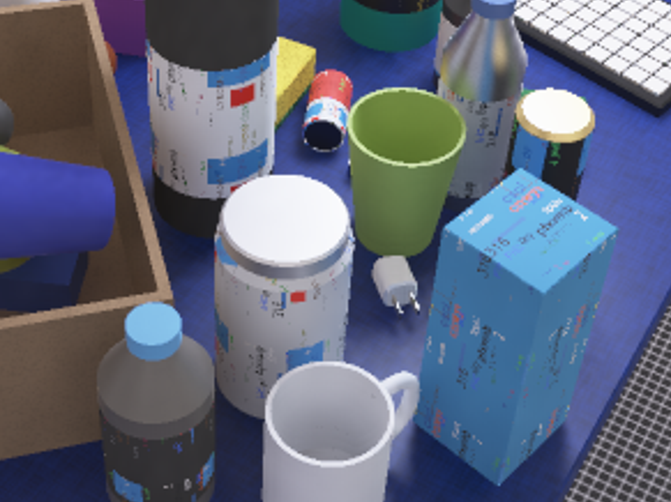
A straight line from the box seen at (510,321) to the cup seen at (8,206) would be 295 millimetres long.
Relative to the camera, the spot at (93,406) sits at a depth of 840 millimetres.
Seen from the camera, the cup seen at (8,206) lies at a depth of 791 millimetres.
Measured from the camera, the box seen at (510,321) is 761 millimetres away.
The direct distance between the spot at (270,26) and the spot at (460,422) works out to 280 millimetres.
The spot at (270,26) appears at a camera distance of 883 millimetres.
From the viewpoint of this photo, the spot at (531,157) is 905 millimetres away.
